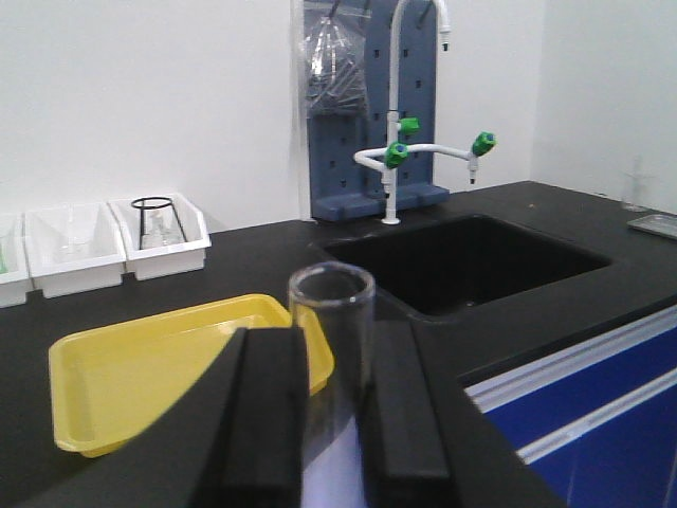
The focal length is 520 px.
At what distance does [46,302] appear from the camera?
0.929 m

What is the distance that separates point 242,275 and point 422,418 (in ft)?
3.173

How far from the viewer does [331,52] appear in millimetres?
1237

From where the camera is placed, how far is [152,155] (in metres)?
1.165

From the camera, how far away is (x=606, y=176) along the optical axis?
1.548 metres

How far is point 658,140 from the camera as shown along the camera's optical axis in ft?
4.589

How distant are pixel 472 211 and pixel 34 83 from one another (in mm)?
1079

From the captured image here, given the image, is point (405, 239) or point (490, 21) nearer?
point (405, 239)

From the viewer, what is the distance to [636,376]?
1010 mm

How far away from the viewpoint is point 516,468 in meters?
0.075

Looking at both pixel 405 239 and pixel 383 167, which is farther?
pixel 405 239

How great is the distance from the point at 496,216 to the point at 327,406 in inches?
53.43

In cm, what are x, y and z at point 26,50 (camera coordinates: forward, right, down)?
(99.8, -57.0, -34.4)

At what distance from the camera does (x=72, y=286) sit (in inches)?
37.47

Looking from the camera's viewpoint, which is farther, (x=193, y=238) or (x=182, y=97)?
(x=182, y=97)

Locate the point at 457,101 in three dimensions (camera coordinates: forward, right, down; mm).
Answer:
(1538, 382, -382)

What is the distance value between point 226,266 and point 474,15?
3.303 feet

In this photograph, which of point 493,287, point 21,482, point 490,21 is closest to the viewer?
point 21,482

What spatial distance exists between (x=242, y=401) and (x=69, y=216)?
1143 mm

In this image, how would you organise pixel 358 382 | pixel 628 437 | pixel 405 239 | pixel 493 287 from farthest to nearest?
pixel 493 287, pixel 405 239, pixel 628 437, pixel 358 382

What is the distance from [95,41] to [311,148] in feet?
1.741

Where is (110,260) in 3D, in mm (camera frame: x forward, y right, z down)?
(955, -394, 54)

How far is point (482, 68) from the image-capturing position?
1.550 metres
